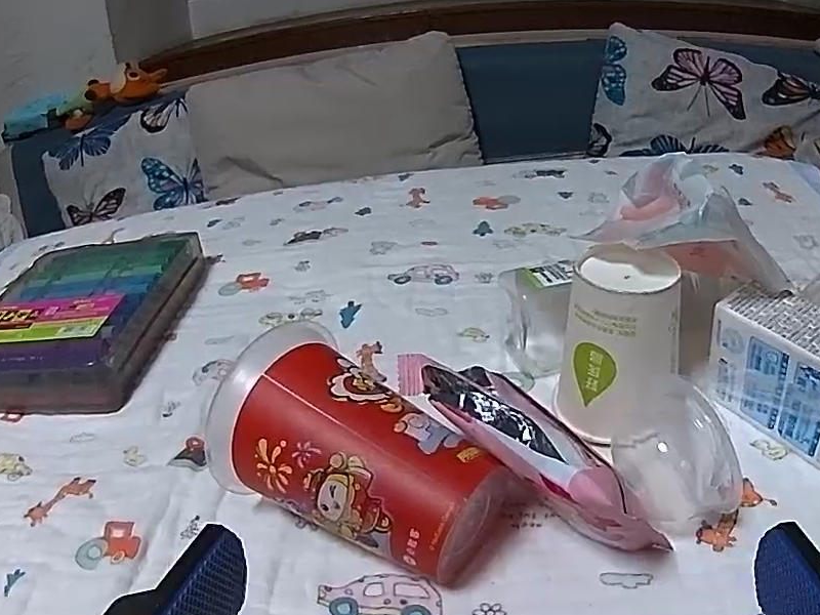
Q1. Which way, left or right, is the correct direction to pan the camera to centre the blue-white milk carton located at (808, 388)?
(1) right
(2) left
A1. 1

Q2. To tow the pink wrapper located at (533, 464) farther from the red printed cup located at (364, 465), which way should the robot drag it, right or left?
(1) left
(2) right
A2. 2

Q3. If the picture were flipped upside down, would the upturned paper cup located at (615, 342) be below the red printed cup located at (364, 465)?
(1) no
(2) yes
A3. 2

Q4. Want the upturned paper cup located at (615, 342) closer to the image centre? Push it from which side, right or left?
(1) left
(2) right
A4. 2

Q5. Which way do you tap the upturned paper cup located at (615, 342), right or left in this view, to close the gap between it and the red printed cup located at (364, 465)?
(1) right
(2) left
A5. 2

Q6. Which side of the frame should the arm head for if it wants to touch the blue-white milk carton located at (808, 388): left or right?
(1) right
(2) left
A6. 1

